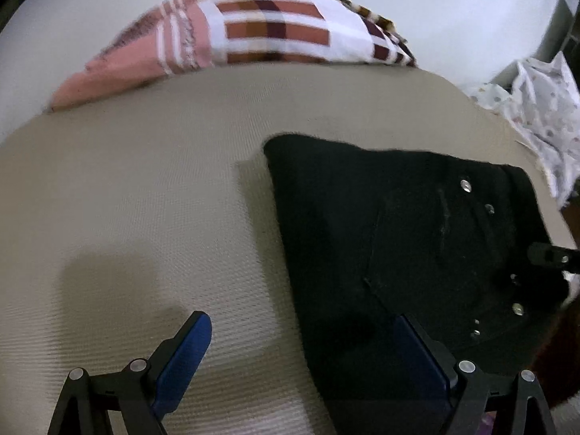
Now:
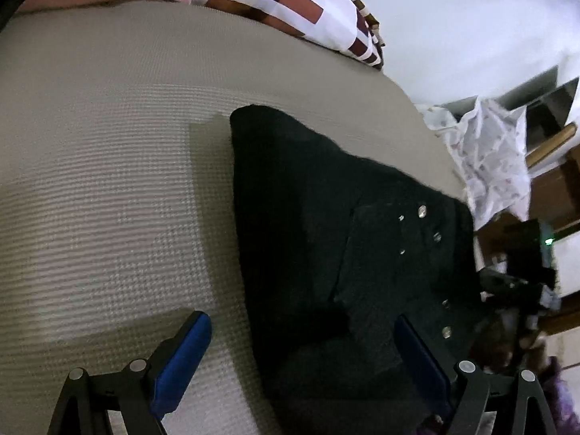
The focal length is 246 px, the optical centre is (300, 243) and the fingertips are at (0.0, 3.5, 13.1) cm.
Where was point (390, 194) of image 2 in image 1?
[423, 177]
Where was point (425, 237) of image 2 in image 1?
[475, 212]
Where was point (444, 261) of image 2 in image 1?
[503, 232]
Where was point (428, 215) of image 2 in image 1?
[474, 189]
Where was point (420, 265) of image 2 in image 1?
[473, 244]
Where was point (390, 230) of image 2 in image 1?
[428, 213]
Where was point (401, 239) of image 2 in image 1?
[444, 221]
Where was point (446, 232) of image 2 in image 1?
[501, 202]
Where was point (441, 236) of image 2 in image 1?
[494, 207]
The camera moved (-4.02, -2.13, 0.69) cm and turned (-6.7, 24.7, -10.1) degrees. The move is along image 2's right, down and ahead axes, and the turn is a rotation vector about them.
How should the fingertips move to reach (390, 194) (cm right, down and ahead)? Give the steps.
Same point in image 1: (423, 177)
Lens distortion: too large to triangulate
Depth ≈ 16.8 cm
Right of the camera ≈ 6.6 cm
Down from the camera ≈ -3.6 cm
From the fingertips = (right, down, depth) − fingertips = (6.6, -3.6, 16.8) − (0.0, 3.5, 13.1) = (6.6, -7.1, 3.7) cm
Between the fingers? no
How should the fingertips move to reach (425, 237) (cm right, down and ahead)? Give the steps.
Same point in image 1: (475, 212)
Lens distortion: too large to triangulate
Depth ≈ 19.3 cm
Right of the camera ≈ 10.8 cm
Down from the camera ≈ -0.6 cm
From the fingertips = (right, down, depth) − fingertips = (10.8, -0.6, 19.3) − (0.0, 3.5, 13.1) = (10.8, -4.1, 6.2) cm
Between the fingers? no
